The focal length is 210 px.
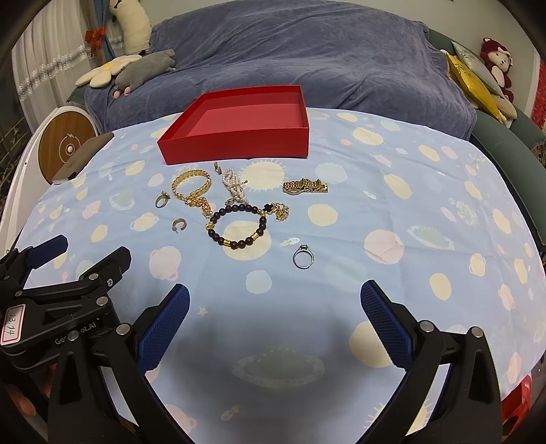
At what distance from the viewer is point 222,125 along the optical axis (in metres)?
0.394

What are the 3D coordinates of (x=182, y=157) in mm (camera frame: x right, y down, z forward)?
(-147, -103, 308)

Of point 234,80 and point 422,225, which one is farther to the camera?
point 234,80

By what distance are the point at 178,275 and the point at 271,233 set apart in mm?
108

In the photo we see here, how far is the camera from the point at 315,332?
6.18 inches

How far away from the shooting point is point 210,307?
0.174 metres

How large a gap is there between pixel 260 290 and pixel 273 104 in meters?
0.429

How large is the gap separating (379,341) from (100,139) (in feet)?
2.489

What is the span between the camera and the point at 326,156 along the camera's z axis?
307 mm

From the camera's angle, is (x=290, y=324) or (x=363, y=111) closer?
(x=290, y=324)

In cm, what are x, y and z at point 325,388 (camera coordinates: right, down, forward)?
(4.2, 13.2, 12.5)

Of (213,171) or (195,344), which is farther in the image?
(213,171)

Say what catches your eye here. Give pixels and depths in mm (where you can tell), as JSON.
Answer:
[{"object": "dark bead bracelet", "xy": [237, 226]}, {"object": "pearl bracelet", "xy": [233, 187]}, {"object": "silver ring", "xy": [303, 257]}, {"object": "gold watch band", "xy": [305, 187]}, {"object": "gold bangle", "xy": [190, 187]}, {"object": "empty red box", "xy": [239, 149], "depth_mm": 297}]

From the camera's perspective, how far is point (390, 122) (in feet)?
1.303

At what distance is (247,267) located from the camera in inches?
7.83

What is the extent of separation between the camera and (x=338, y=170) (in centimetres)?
28.6

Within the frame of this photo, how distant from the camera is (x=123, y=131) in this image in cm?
46.5

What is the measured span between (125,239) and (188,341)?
161 millimetres
